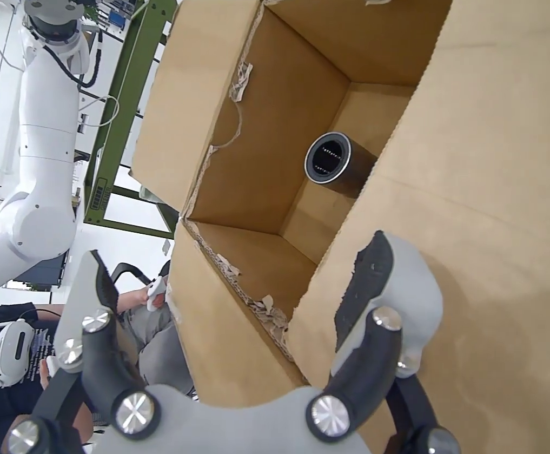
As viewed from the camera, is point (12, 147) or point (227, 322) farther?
point (12, 147)

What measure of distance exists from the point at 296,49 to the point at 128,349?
303 millimetres

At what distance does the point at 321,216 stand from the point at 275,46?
195 millimetres

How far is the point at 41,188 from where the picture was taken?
0.36 meters

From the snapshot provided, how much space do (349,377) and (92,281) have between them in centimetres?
9.4

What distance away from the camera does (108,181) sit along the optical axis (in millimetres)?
718

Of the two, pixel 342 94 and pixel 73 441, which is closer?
pixel 73 441

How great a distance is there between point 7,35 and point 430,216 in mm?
7107

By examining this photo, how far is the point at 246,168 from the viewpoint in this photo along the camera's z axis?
30.1 cm

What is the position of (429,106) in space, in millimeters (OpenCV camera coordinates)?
(58, -45, 102)

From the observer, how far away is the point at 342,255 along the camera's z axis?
121 mm

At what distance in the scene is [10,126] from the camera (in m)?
4.12

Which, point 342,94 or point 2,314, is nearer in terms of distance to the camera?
point 342,94

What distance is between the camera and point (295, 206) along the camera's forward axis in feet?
1.23

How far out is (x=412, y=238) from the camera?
0.10 m

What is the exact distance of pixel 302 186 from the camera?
36.8 centimetres

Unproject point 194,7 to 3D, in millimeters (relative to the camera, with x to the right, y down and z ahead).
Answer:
(-88, -244, 270)
